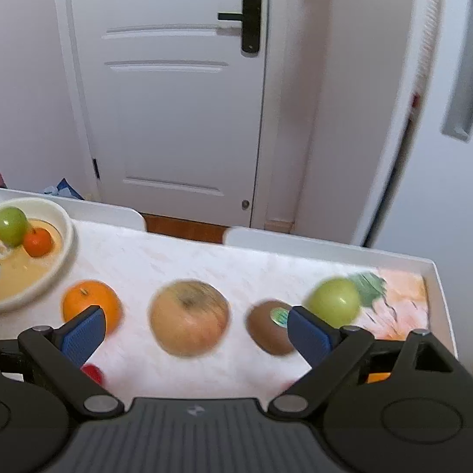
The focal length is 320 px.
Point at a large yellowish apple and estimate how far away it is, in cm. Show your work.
Position in the image: (189, 317)
Edges: (149, 320), (229, 317)
Apparent size = √((229 - 149)² + (320 - 317)²) = 80 px
Real size ≈ 7.1 cm
Depth = focal length × real size / apparent size = 320 × 7.1 / 80 = 28.4 cm
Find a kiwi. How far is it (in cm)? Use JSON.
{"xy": [266, 327], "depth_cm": 28.8}
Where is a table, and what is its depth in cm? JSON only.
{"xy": [126, 249], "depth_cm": 40.7}
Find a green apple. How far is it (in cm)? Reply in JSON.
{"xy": [10, 226], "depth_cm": 37.8}
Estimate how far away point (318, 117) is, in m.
0.939
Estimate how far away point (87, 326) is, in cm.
11.2
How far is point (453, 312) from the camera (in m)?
0.478
